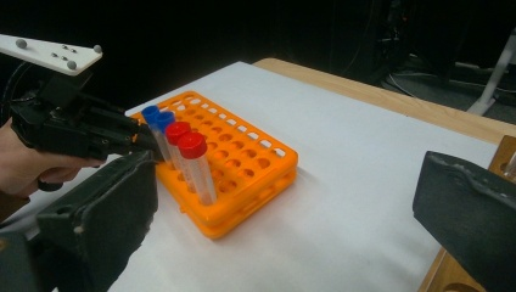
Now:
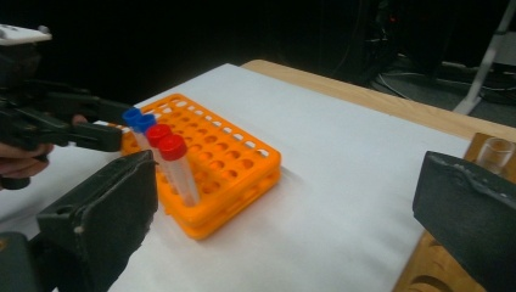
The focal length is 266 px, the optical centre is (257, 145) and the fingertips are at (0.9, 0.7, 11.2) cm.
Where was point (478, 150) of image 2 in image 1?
[508, 154]
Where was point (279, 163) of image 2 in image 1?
[295, 163]
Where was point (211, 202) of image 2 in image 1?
[227, 201]
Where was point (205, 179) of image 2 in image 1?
[221, 178]
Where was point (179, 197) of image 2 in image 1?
[196, 196]
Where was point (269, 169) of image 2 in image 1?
[286, 169]
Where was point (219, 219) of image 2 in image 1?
[235, 219]
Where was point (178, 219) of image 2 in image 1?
[194, 218]
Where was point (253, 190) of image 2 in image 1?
[269, 190]
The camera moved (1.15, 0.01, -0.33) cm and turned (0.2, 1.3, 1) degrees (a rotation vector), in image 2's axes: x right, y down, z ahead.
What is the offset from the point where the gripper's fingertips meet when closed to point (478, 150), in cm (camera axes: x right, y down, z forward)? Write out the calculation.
In image 1: (508, 154)
Lens distortion: small
Without the rotation = (508, 154) rotated by (-0.2, -1.3, -1) degrees = (497, 150)
Disparity in x = 497 − 478 = 19 px
Pixels from centre = 497 − 257 = 240 px
Depth = (focal length × move right − pixels from centre × move ahead) / disparity = (266 × 1.15 − 240 × (-0.33)) / 19 = (305.9 − (-79.2)) / 19 = 385.1 / 19 = 20.3 cm
Right of the camera ≈ 17.1 cm
Down from the camera ≈ 0.4 cm
From the fingertips = (right, down, depth) − fingertips = (17.1, 0.4, 20.3) − (0.9, 0.7, 11.2) = (16.2, -0.3, 9.1) cm
Would the fingertips close on that exact spot? no
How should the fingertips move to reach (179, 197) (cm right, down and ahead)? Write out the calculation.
In image 1: (196, 196)
Lens distortion: small
Without the rotation = (196, 196) rotated by (-0.2, -1.3, -1) degrees = (190, 198)
Disparity in x = 190 − 179 = 11 px
Pixels from centre = 190 − 257 = -67 px
Depth = (focal length × move right − pixels from centre × move ahead) / disparity = (266 × 1.15 − (-67) × (-0.33)) / 11 = (305.9 − 22.11) / 11 = 283.79 / 11 = 25.8 cm
Right of the camera = (x − centre x) × depth / focal length = (179 − 257) × 25.8 / 266 = -7.6 cm
Down from the camera = (y − centre y) × depth / focal length = (197 − 145) × 25.8 / 266 = 5.0 cm
From the fingertips = (right, down, depth) − fingertips = (-7.6, 5.0, 25.8) − (0.9, 0.7, 11.2) = (-8.5, 4.3, 14.6) cm
Would the fingertips close on that exact spot? no
